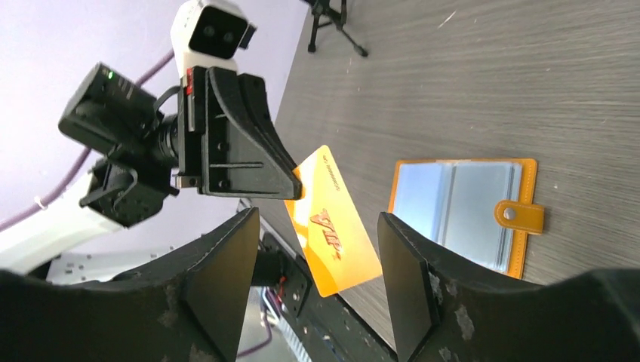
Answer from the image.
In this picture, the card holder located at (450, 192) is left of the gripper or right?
right
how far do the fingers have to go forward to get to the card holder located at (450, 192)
11.6 cm
